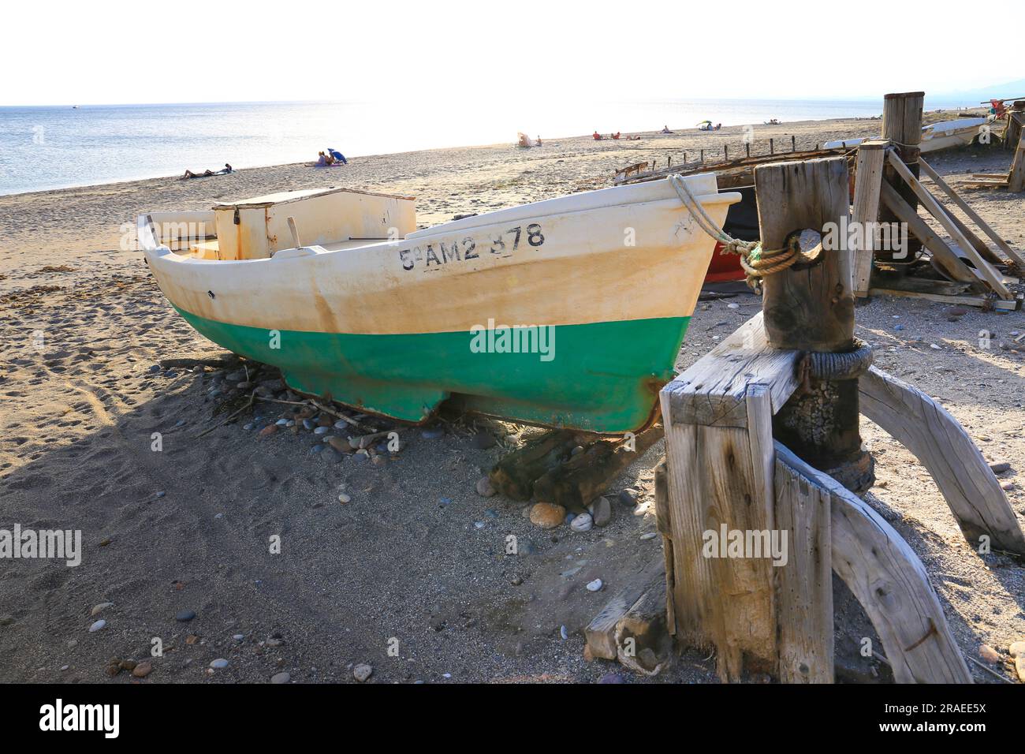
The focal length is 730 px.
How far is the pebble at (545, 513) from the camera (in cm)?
399.6
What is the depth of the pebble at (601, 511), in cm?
395.7
